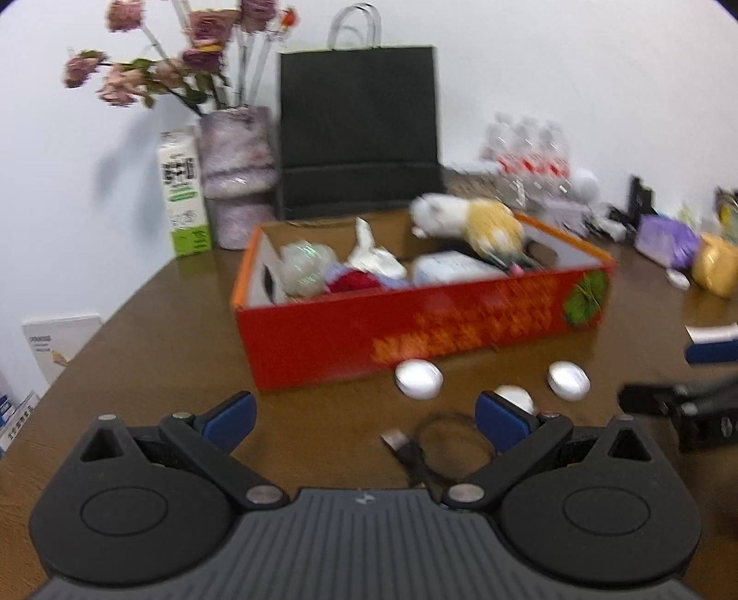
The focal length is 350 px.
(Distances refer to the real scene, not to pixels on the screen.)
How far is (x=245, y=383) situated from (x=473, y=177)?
482 mm

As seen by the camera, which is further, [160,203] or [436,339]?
[160,203]

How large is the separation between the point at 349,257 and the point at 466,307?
0.231 meters

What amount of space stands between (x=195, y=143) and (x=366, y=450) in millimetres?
560

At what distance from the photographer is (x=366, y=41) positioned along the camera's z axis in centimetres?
50.4

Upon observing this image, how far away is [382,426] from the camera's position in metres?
0.210

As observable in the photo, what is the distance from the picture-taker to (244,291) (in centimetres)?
23.1

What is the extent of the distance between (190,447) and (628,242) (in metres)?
0.777

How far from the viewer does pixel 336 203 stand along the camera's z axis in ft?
1.768

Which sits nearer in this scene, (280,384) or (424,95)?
(280,384)

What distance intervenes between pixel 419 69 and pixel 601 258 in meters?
0.394

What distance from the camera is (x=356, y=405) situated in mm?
228

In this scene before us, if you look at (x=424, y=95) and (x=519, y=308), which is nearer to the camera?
(x=519, y=308)

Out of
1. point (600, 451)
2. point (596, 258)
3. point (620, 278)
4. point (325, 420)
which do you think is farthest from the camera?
point (620, 278)

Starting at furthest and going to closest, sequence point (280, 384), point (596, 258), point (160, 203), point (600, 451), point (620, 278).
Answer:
point (160, 203) > point (620, 278) > point (596, 258) > point (280, 384) > point (600, 451)

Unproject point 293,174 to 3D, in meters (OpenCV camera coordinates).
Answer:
(-0.115, -0.214, 0.512)

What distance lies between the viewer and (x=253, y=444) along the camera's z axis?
0.199 metres

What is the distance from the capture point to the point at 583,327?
28.7 cm

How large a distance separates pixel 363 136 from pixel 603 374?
0.465 meters

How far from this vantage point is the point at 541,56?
512 mm

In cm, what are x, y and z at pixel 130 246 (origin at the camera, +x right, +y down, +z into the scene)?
(-54.0, -14.4, 64.8)

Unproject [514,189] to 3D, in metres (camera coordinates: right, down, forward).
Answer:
(0.267, -0.215, 0.551)

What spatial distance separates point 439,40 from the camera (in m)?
0.505
